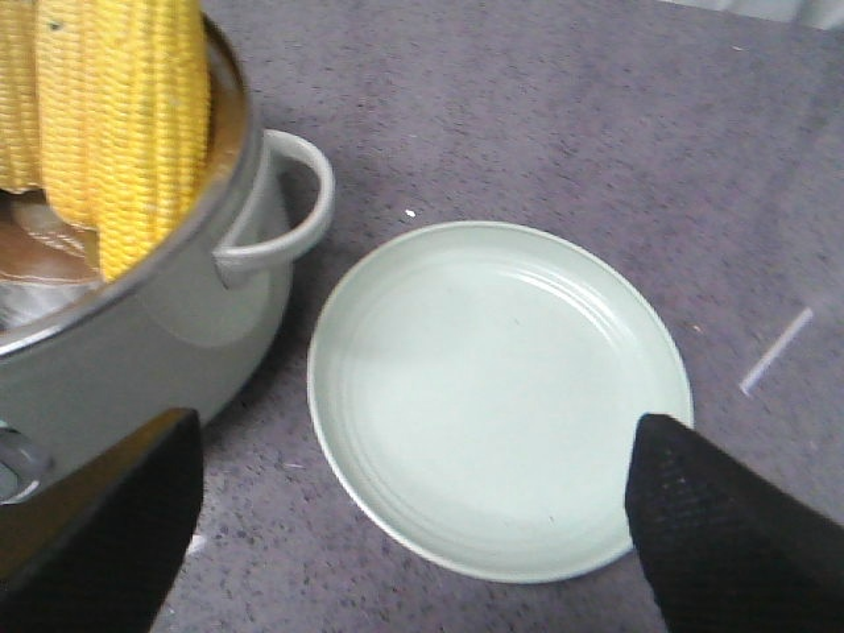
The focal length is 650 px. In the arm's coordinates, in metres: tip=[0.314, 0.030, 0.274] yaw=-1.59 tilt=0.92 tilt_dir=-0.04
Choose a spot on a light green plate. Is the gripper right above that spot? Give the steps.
Light green plate: pixel (488, 365)
Going straight down, the gripper lands at: (396, 602)
Error right in the image ≈ 0.047 m
Error up in the image ≈ 0.118 m
Image right, in the arm's axes = (cos(yaw), sin(yaw)) = (cos(-1.59), sin(-1.59)) = (-0.019, -1.000)
Image up, in the arm's axes = (-sin(yaw), cos(yaw)) = (1.000, -0.019)
Move = error right × image right + error up × image up = 0.047 × (-0.019, -1.000) + 0.118 × (1.000, -0.019) = (0.117, -0.049) m
Goal = tip + move = (0.314, 0.030) + (0.117, -0.049) = (0.431, -0.019) m
Distance to move = √(0.117² + (-0.049)²) = 0.127 m
Lined up (within 0.02 m)? 0.127 ≥ 0.02, so no
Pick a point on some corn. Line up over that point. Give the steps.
Corn: pixel (66, 42)
Going straight down, the gripper lands at: (396, 602)
Error right in the image ≈ -0.152 m
Error up in the image ≈ 0.204 m
Image right, in the arm's axes = (cos(yaw), sin(yaw)) = (cos(-1.59), sin(-1.59)) = (-0.019, -1.000)
Image up, in the arm's axes = (-sin(yaw), cos(yaw)) = (1.000, -0.019)
Move = error right × image right + error up × image up = -0.152 × (-0.019, -1.000) + 0.204 × (1.000, -0.019) = (0.207, 0.148) m
Goal = tip + move = (0.314, 0.030) + (0.207, 0.148) = (0.521, 0.178) m
Distance to move = √(0.207² + 0.148²) = 0.254 m
Lined up before moving (within 0.02 m)? 0.254 ≥ 0.02, so no
